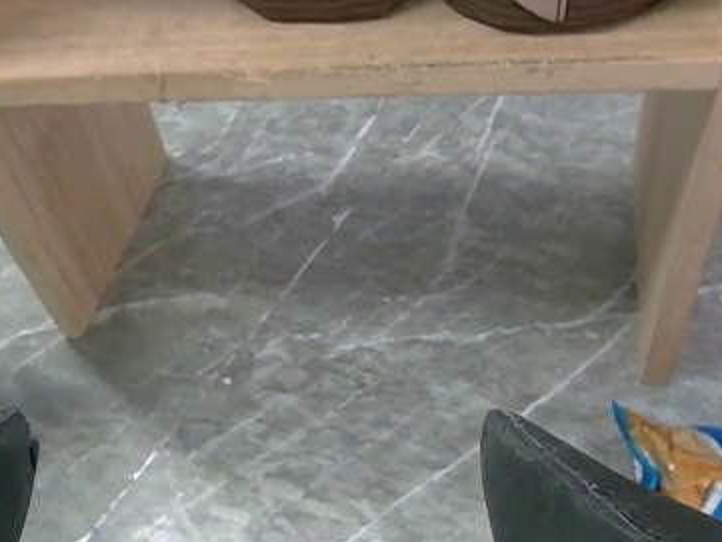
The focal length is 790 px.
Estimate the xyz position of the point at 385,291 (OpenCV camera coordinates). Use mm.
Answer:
(15, 14, 546)

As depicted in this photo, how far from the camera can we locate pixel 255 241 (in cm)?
59.7

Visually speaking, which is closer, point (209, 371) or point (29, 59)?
point (29, 59)

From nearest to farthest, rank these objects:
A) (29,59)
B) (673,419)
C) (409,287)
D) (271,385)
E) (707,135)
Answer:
(707,135) → (29,59) → (673,419) → (271,385) → (409,287)

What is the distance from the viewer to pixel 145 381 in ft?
1.695

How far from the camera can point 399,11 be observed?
1.228ft

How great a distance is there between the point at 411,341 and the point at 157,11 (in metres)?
0.250

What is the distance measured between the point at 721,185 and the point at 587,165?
0.822 feet

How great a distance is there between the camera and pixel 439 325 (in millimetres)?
521

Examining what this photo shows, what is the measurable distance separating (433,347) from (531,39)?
0.725 feet

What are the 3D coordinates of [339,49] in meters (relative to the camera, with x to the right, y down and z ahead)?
(-0.011, -0.098, 0.359)

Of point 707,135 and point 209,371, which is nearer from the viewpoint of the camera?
point 707,135

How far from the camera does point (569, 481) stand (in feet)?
0.349

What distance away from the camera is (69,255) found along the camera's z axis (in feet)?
1.739

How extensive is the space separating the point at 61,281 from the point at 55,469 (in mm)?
128

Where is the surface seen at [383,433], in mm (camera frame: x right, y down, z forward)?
(13, 97, 469)

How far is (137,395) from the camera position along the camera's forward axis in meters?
0.509

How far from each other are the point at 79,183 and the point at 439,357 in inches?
10.79

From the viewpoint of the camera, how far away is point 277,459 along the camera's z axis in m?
0.464

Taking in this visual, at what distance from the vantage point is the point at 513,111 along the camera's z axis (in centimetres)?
66.3

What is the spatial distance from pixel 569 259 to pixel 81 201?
338 mm

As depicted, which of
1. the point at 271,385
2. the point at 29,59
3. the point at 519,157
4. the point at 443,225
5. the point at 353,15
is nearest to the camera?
the point at 353,15

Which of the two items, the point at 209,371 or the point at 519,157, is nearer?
the point at 209,371
